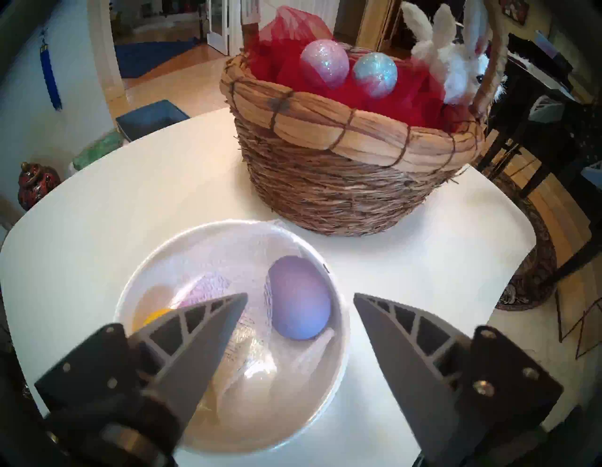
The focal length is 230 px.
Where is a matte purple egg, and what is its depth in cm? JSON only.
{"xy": [299, 299], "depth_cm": 14.3}
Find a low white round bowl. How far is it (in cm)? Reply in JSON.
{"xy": [338, 312], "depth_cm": 14.0}
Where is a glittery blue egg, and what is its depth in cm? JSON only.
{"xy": [375, 74], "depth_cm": 17.4}
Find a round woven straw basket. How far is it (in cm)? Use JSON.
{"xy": [341, 156], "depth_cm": 14.0}
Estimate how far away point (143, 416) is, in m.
0.045
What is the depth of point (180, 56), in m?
2.634
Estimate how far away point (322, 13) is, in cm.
243.7
